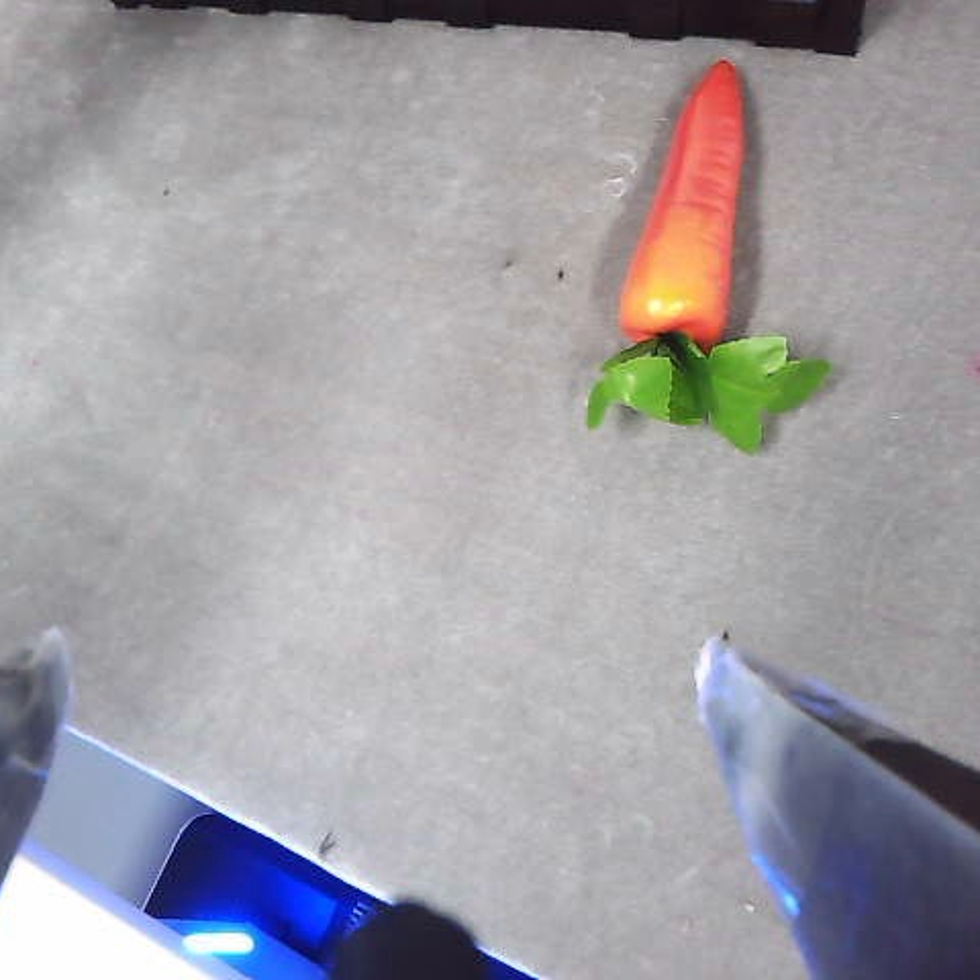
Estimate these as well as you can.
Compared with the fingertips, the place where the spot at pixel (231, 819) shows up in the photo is lower.
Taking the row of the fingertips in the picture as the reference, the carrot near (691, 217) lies above it.
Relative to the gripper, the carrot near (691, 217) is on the right.
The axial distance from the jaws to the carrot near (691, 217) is 25 cm.
